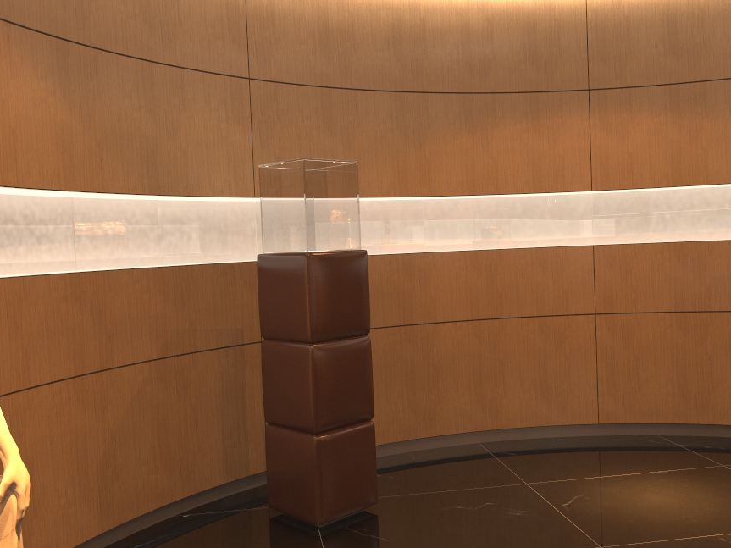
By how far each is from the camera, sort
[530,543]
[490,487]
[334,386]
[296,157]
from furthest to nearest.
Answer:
[296,157] → [490,487] → [334,386] → [530,543]

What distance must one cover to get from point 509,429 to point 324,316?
2.32 metres

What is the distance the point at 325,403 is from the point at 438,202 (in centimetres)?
201

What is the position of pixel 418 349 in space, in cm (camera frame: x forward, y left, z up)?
(543, -38, -54)

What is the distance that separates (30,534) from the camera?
135 inches

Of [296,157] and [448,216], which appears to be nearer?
[296,157]

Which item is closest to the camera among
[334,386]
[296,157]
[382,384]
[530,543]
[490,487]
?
[530,543]

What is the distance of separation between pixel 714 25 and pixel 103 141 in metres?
4.27

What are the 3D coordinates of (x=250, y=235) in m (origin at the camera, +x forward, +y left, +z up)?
(4.73, 0.73, 0.25)

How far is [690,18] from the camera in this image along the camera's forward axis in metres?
5.42

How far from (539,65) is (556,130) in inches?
19.3

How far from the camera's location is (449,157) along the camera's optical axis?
215 inches

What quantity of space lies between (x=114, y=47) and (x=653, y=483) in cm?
401

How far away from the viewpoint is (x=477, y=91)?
18.0 feet

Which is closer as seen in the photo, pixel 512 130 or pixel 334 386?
pixel 334 386

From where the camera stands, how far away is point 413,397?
5.42 m

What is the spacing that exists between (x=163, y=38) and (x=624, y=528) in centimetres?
366

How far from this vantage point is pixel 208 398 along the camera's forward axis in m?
4.49

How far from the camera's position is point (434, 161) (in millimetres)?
5433

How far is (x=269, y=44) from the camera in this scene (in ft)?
15.8

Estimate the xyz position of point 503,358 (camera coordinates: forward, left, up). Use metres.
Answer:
(5.61, -1.03, -0.63)

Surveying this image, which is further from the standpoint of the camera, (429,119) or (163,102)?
(429,119)

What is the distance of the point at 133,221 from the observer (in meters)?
4.07
